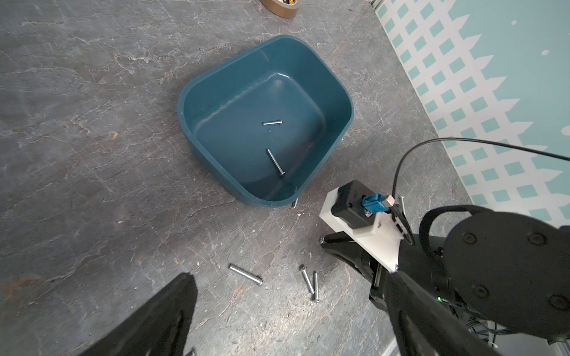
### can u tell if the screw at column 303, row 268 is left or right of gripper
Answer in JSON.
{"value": "right"}

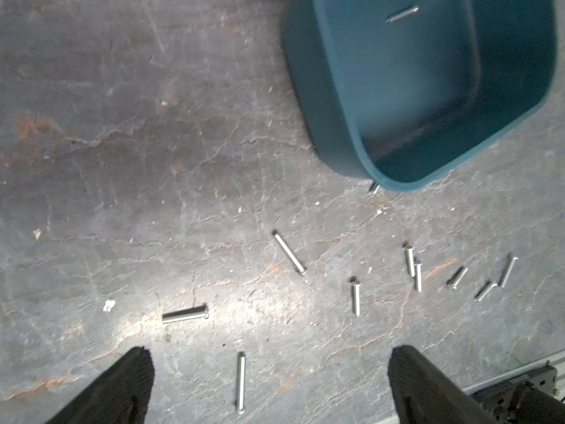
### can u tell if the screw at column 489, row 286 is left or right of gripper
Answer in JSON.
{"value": "right"}

